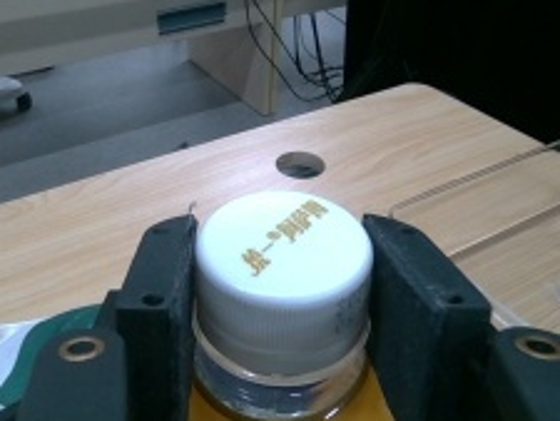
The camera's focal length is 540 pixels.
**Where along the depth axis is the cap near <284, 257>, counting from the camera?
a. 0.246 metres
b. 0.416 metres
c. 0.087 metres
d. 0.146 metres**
c. 0.087 metres

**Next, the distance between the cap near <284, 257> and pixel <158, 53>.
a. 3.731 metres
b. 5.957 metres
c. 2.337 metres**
c. 2.337 metres

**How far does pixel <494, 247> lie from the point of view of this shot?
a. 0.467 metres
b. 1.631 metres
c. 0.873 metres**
a. 0.467 metres

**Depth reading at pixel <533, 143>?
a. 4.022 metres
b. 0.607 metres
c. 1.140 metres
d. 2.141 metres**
b. 0.607 metres

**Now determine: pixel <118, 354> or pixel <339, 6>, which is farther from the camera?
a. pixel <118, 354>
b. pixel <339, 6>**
b. pixel <339, 6>

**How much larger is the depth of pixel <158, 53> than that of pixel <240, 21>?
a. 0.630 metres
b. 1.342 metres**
a. 0.630 metres

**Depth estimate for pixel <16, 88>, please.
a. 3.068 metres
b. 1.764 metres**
b. 1.764 metres

